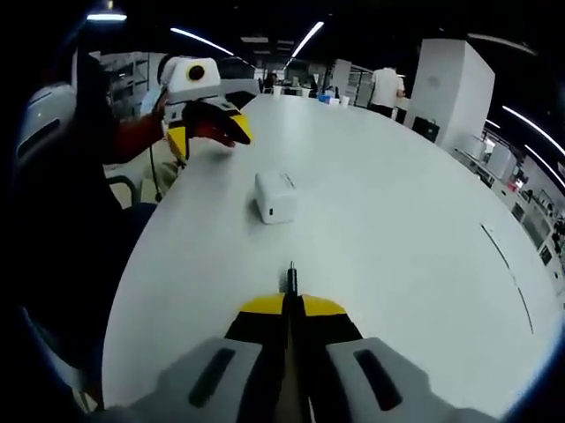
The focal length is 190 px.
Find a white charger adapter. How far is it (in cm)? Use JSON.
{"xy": [275, 189], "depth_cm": 16.9}
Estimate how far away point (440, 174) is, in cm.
41.4
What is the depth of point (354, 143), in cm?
45.0
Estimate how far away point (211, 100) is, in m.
0.21
